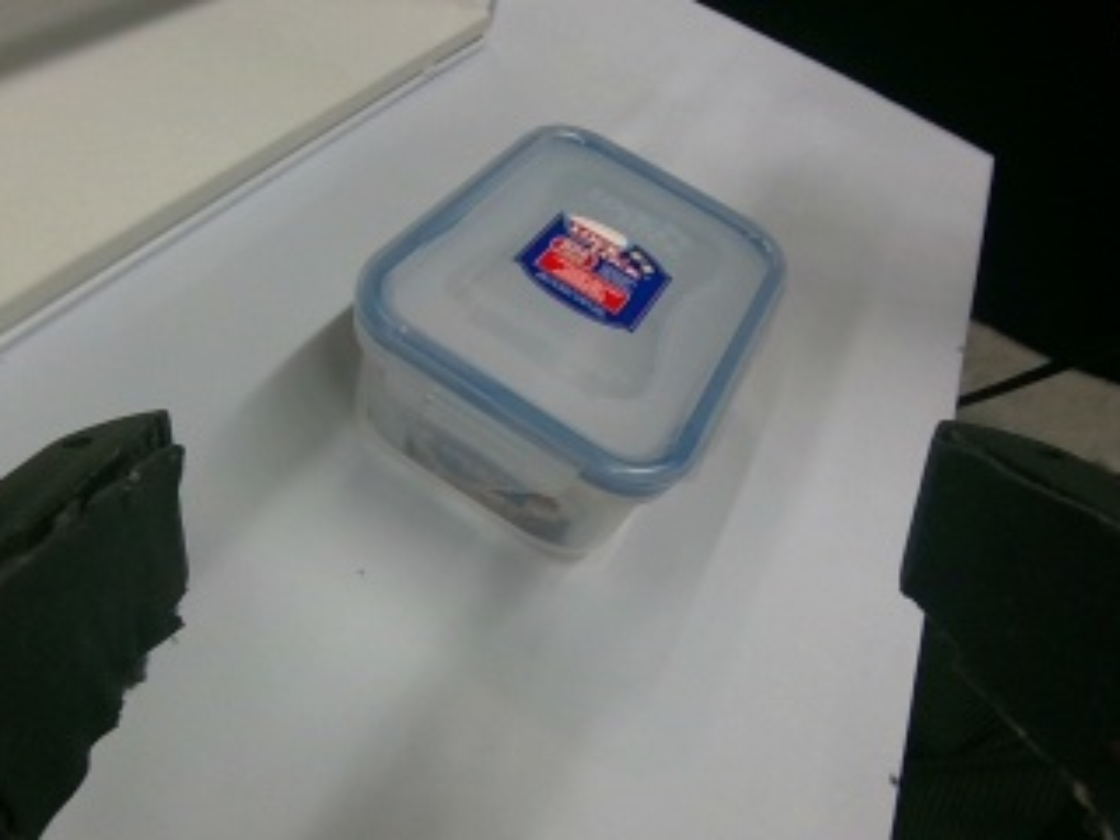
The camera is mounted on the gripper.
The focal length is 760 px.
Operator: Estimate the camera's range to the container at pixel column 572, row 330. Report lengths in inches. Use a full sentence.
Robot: Measured from the camera, the container at pixel column 572, row 330 is 7.4 inches away.
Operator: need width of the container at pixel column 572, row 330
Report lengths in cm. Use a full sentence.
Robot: The container at pixel column 572, row 330 is roughly 9.0 centimeters across.
